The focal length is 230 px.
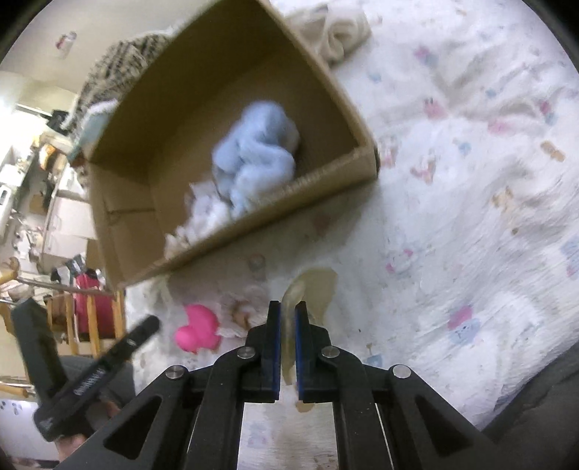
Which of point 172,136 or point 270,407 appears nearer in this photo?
point 270,407

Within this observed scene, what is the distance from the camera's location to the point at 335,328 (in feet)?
0.491

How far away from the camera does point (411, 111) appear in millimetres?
159

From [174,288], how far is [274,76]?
0.886 ft

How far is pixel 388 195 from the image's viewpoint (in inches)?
5.76

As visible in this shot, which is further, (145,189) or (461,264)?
(145,189)

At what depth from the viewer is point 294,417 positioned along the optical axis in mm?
132

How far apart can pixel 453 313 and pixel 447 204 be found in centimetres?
6.7

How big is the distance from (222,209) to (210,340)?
126 millimetres

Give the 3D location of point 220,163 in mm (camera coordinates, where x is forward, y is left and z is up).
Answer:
(174, 56, 59)

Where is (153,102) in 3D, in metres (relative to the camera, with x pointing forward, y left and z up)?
(0.189, 0.149, 0.151)

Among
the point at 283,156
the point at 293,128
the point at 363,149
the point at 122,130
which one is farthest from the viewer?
the point at 122,130

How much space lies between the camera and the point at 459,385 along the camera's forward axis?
87mm

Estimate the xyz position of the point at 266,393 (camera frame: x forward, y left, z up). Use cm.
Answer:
(6.1, 0.7, -5.2)

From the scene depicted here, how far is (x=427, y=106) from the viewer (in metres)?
0.152

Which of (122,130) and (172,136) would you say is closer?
(122,130)

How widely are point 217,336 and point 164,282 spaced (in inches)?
4.64

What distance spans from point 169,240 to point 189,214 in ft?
0.126

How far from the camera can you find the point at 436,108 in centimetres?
14.8

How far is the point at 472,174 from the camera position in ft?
0.367

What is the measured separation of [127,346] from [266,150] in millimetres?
186

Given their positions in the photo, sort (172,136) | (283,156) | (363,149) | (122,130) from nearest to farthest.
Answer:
(363,149)
(283,156)
(122,130)
(172,136)

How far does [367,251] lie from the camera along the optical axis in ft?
0.476
